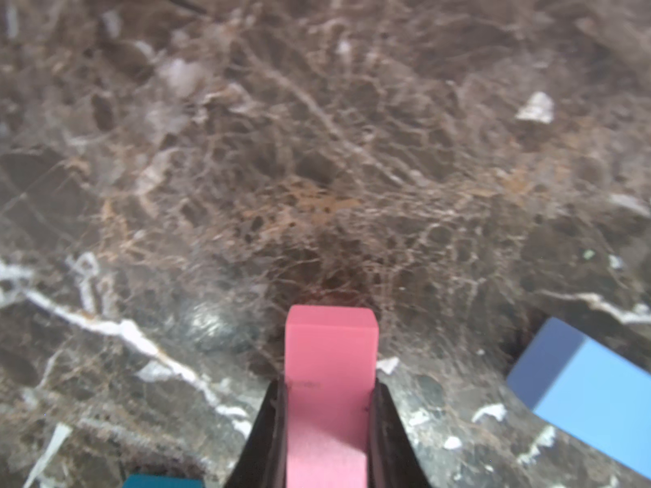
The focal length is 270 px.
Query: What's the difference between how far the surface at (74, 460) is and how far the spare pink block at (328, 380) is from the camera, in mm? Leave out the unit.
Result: 27
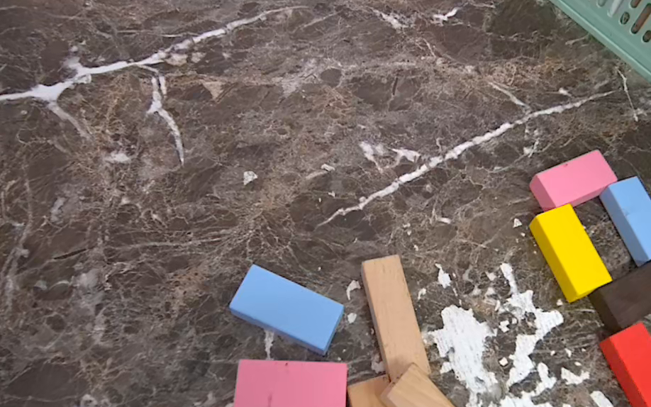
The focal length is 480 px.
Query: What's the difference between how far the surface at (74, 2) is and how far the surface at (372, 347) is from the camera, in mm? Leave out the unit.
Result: 132
